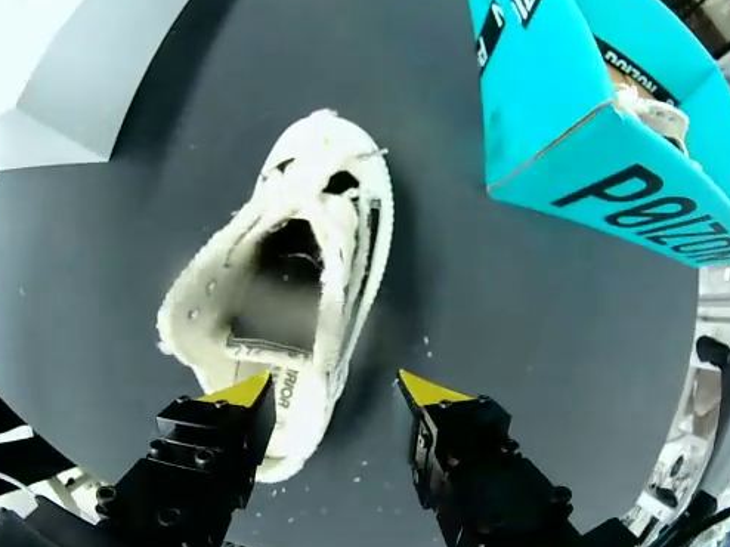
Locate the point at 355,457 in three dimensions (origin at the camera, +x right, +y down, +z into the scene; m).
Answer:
(-0.005, 0.153, 0.227)

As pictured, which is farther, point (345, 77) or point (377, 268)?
point (345, 77)

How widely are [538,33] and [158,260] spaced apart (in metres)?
0.341

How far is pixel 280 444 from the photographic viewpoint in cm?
19.4

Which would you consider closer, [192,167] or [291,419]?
[291,419]

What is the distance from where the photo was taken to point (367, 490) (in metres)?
0.226

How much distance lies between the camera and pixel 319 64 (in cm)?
24.6

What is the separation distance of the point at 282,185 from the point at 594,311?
29.5 centimetres

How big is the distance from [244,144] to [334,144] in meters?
0.110

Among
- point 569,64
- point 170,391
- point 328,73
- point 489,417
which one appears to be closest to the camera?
point 489,417

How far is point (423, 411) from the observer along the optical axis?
0.088 meters

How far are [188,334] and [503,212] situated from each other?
0.248m

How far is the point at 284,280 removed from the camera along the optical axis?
0.175 metres

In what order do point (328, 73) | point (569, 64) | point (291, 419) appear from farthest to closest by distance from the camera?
point (328, 73) > point (291, 419) > point (569, 64)

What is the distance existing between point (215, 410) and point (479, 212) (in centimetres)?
23.4

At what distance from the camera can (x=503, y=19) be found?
0.587 ft

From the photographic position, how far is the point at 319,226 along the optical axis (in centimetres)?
15.3

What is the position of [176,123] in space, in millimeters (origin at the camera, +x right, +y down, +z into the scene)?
(-179, -145, 237)

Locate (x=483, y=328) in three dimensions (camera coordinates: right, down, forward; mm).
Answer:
(97, 45, 238)

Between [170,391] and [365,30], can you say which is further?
[365,30]

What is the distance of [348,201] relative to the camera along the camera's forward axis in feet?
0.555

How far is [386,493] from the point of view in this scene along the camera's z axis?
0.227m

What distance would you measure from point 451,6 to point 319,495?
20.87 inches
